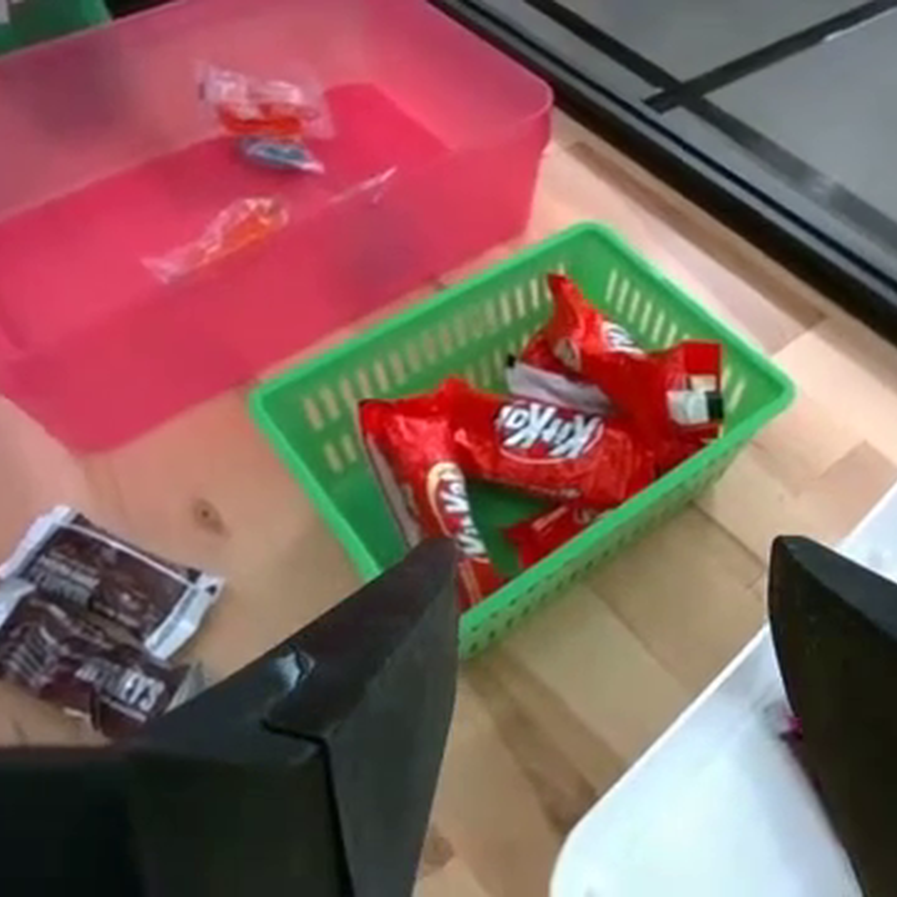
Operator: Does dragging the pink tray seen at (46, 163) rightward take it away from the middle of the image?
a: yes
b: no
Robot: b
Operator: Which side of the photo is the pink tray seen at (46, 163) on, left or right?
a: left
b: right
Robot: a
